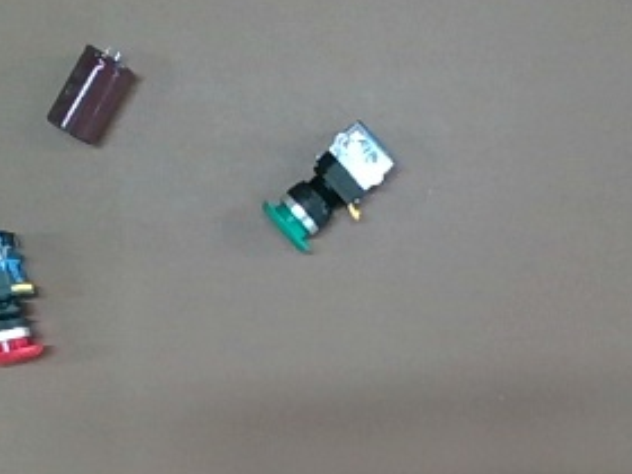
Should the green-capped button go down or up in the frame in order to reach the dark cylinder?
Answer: up
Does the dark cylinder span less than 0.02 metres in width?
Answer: no
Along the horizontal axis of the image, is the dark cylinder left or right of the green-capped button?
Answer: left
